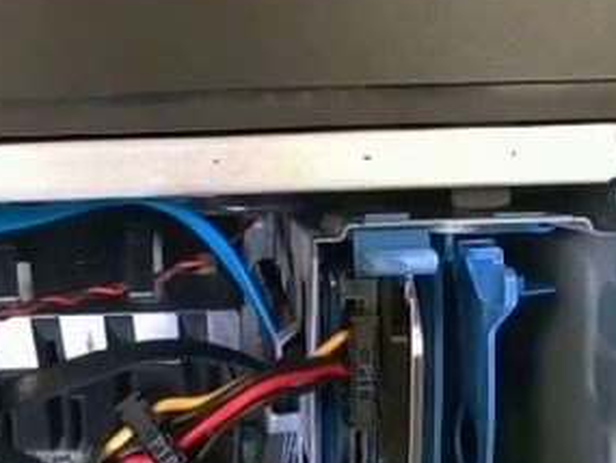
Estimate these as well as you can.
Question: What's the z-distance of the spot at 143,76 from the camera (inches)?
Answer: Looks like 6.2 inches.

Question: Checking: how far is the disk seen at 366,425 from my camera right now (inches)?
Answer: Looks like 7.4 inches.

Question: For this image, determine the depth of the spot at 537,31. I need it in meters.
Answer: Maybe 0.165 meters.

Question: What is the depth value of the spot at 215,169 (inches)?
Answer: 6.4 inches.

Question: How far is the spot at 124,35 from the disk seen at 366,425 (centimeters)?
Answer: It's about 9.7 centimeters.

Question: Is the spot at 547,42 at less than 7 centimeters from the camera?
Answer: No

